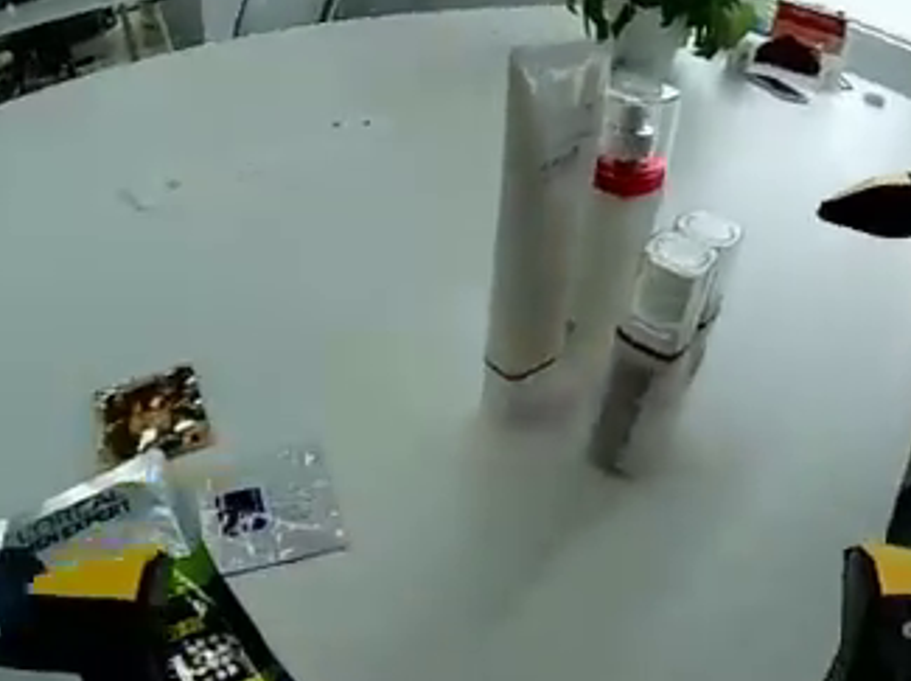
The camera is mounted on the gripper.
To pick up the small bottle at x=646, y=376, how wide is it across? (Unit: m) 0.032m
What is the distance between the small bottle at x=646, y=376 and the white tube at x=553, y=79, measured point to point? (Unit: m) 0.126m
I need to know which is nearer the camera, the white tube at x=553, y=79 or the small bottle at x=646, y=376. the white tube
